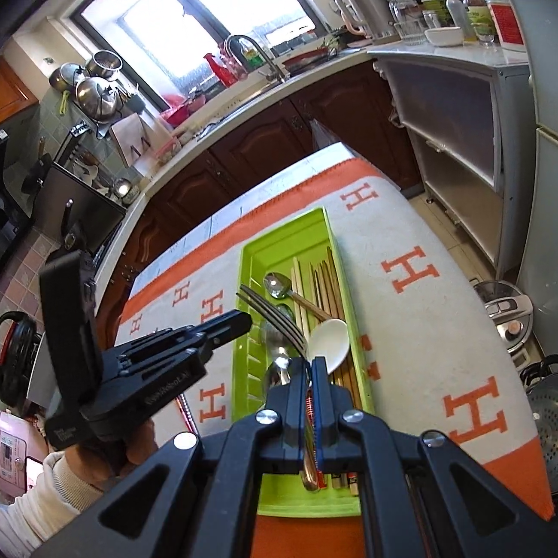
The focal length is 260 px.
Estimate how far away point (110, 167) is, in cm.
89.5
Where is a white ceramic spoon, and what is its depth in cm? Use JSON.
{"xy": [330, 338], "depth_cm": 22.2}
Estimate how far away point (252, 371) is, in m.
0.245
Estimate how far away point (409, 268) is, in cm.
24.8
